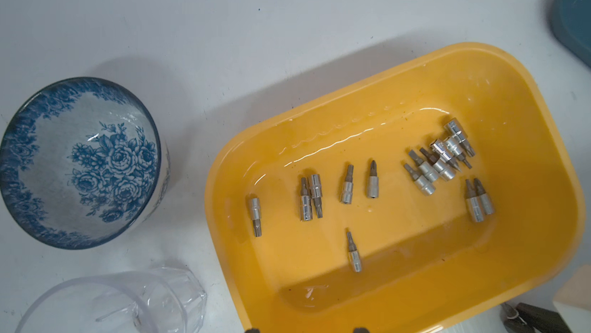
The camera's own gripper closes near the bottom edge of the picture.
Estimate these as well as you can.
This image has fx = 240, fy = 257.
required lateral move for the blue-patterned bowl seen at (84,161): Left.
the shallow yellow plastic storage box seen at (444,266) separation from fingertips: 182 mm.
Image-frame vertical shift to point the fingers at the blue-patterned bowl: Up.
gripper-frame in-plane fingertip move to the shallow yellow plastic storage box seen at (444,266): Right: 139 mm, down: 62 mm.
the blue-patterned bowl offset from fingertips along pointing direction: 135 mm.
